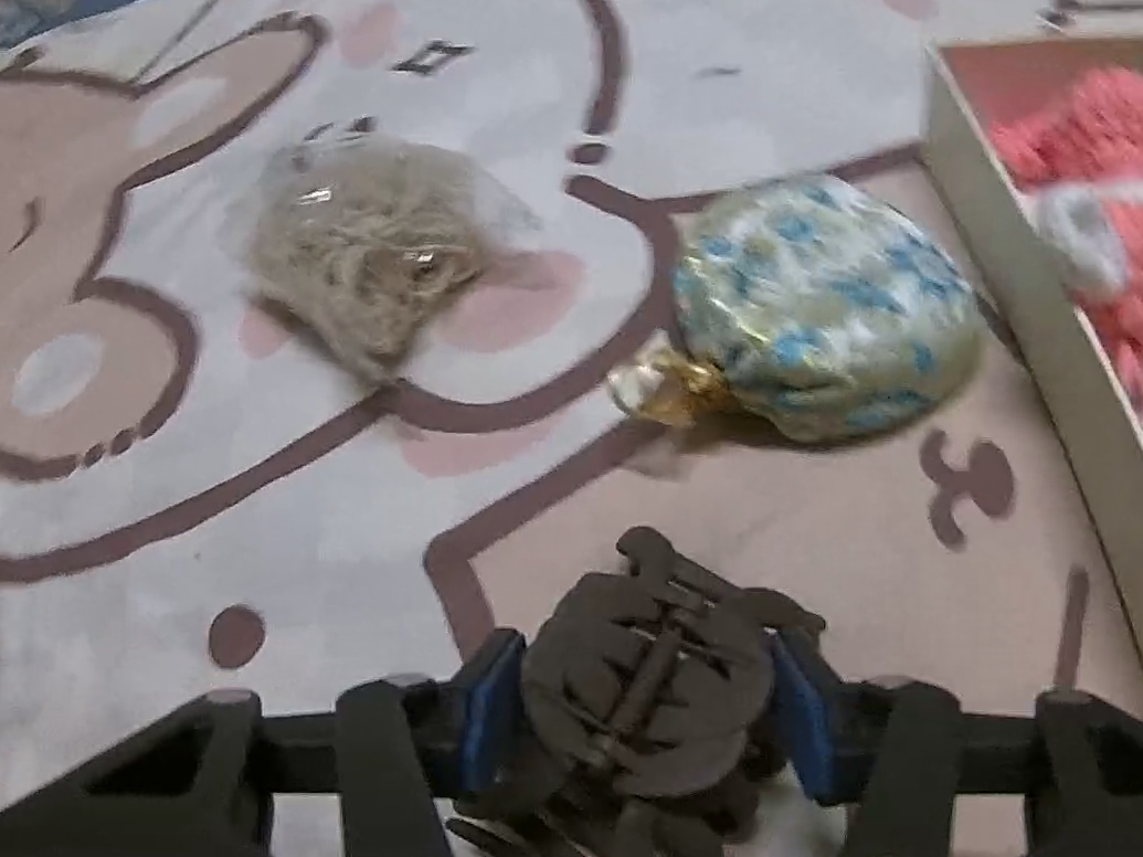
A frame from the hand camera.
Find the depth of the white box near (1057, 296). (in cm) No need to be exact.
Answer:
Looks like 19 centimeters.
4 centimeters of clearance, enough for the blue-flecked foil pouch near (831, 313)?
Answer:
No.
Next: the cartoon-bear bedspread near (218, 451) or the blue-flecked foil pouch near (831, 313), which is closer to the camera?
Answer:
The blue-flecked foil pouch is in front.
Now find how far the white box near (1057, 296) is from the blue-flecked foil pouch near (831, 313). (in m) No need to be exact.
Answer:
roughly 0.06 meters
